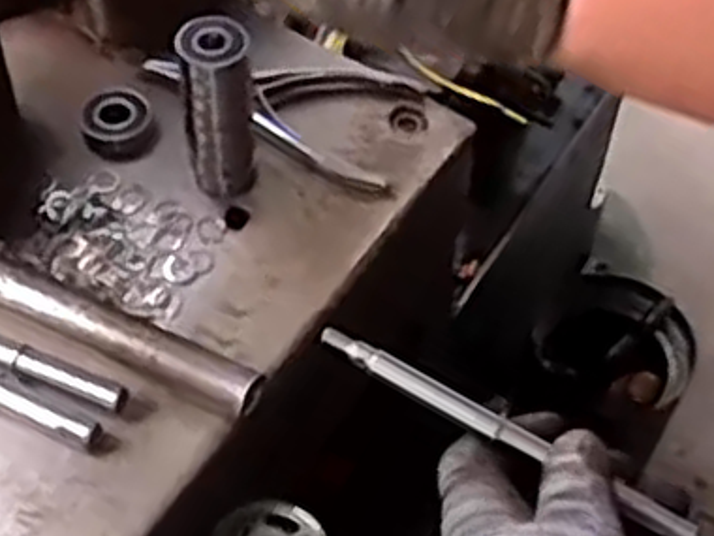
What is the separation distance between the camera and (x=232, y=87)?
52.7 cm

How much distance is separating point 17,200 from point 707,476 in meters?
0.638

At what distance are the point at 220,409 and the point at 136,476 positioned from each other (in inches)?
1.65

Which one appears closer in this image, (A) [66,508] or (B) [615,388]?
(A) [66,508]

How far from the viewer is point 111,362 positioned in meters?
0.503

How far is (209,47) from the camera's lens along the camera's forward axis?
0.519 meters

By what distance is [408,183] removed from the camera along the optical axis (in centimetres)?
57.7

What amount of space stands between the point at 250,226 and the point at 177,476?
0.132 m

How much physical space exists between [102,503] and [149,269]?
11.3 centimetres

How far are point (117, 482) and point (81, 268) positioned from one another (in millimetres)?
109

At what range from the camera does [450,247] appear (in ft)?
2.512

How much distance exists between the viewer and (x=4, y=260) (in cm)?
52.7

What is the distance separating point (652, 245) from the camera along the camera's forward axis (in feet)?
3.658

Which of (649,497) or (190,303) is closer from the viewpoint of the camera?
(649,497)

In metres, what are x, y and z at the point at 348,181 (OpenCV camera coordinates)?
(-0.004, -0.041, 0.579)

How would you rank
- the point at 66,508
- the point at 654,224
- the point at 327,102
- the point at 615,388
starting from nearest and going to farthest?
1. the point at 66,508
2. the point at 327,102
3. the point at 615,388
4. the point at 654,224

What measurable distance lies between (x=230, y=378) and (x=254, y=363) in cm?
2.1

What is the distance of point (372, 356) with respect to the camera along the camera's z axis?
482 mm

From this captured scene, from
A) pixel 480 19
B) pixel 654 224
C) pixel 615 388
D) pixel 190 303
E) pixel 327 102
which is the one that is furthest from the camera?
pixel 654 224

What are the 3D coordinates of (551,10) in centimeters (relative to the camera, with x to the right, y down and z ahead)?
(7.0, -9.3, 42.9)

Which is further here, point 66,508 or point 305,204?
point 305,204

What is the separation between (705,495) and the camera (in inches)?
38.02

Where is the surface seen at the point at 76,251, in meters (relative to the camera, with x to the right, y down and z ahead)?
(-0.125, -0.008, 0.548)
